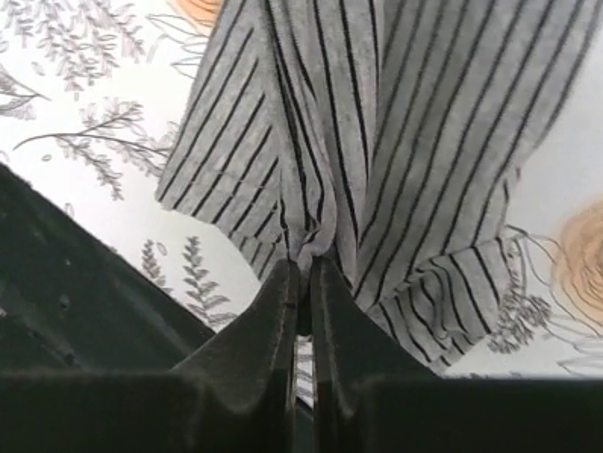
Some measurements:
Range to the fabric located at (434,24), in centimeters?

The depth is 15.8 cm.

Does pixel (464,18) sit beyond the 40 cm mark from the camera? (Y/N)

N

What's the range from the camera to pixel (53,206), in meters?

About 0.236 m.

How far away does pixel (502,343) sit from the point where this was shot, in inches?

About 7.1 in from the camera.

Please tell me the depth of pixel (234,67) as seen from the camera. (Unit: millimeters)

Pixel (234,67) sits about 184 mm away.

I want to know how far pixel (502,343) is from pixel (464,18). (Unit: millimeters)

Straight line: 96 mm.

